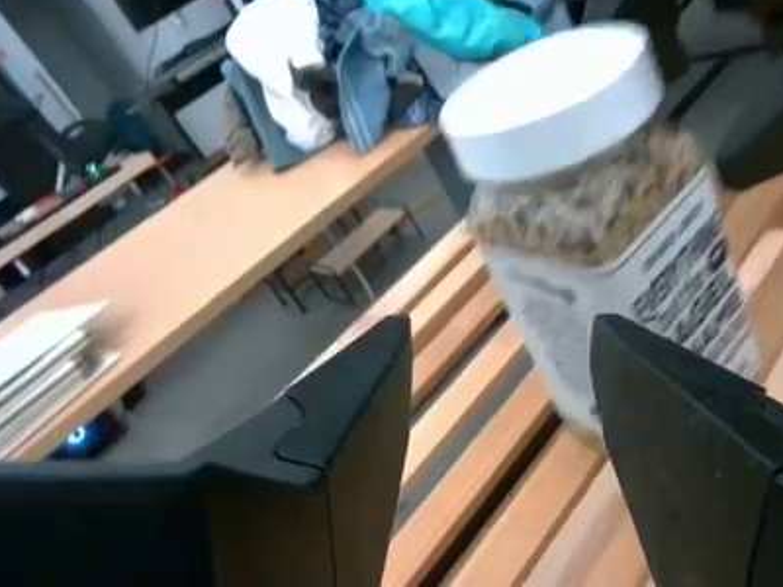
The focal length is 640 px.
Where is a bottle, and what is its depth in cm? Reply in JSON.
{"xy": [594, 222], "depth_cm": 13.6}
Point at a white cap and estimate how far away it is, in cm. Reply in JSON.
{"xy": [562, 96], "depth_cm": 13.3}
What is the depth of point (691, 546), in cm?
7.2
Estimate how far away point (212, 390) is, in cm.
246.8
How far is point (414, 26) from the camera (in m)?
1.185
